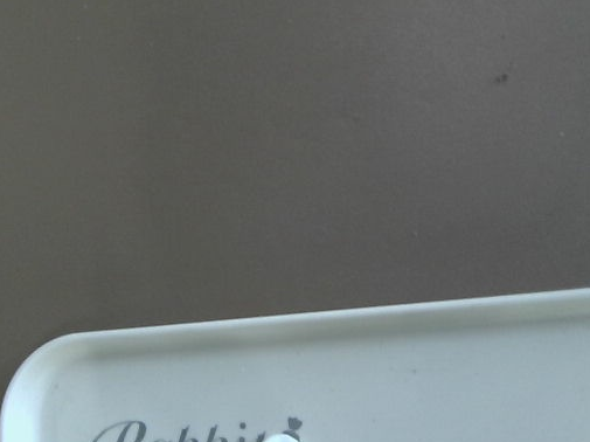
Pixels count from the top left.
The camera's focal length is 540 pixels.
Operator: Is the separation between the surface at (x=375, y=4) and the camera under 360 millimeters? Answer yes or no.
Robot: Yes.
Operator: Find which of the surface at (x=388, y=266) and the surface at (x=172, y=27) lies farther from the camera.
Robot: surface at (x=172, y=27)
Operator: dist the surface at (x=145, y=239) to the surface at (x=553, y=353)? In mm, please. Leave out the unit.
Robot: 159
Operator: Quick one: depth of the surface at (x=553, y=353)? In mm, please. Leave out the unit.
Robot: 184
Operator: What depth would a depth sensor at the camera report for the surface at (x=152, y=290)? In mm, please. Leave out the unit.
Robot: 218
Operator: Could you work out the distance between the surface at (x=533, y=249) and the surface at (x=388, y=266)? In mm, please. Leave out the unit.
Robot: 51
Operator: camera to the surface at (x=145, y=239) distance pls
In mm, please. Leave out the unit.
Robot: 222
Operator: Kindly provide the distance between the surface at (x=152, y=290) and the surface at (x=172, y=27). In mm, please. Leave out the unit.
Robot: 114
